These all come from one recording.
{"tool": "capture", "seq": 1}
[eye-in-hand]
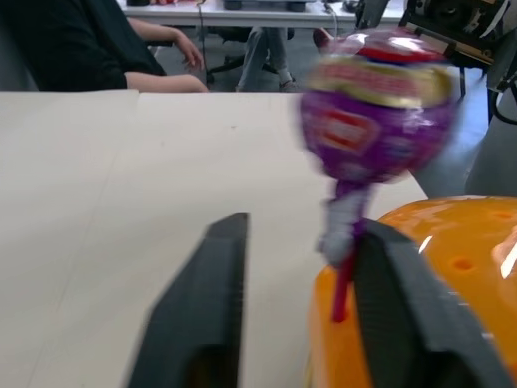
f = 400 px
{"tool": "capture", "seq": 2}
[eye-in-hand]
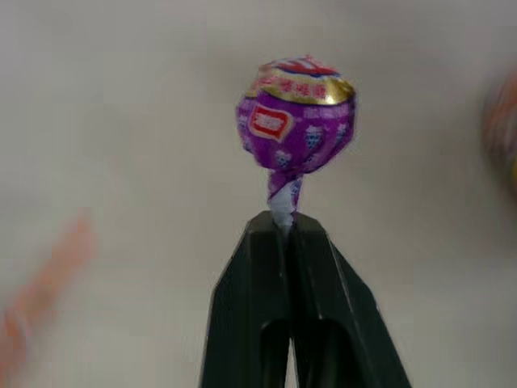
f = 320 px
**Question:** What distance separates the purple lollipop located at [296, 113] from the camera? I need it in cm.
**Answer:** 7.4

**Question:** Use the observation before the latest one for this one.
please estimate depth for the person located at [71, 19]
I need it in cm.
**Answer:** 86.7

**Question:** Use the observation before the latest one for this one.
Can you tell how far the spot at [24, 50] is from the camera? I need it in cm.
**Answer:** 88.2

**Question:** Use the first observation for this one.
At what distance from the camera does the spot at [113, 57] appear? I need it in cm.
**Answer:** 94.6

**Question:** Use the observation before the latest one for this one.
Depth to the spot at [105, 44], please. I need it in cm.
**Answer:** 95.6

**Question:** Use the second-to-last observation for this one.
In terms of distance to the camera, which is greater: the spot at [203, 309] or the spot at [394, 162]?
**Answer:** spot at [394, 162]

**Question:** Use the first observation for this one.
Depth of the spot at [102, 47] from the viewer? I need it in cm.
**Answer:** 94.8

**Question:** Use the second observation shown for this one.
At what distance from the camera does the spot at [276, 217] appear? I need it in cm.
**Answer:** 8.4

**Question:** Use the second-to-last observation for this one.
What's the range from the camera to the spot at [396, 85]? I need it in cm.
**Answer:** 9.1

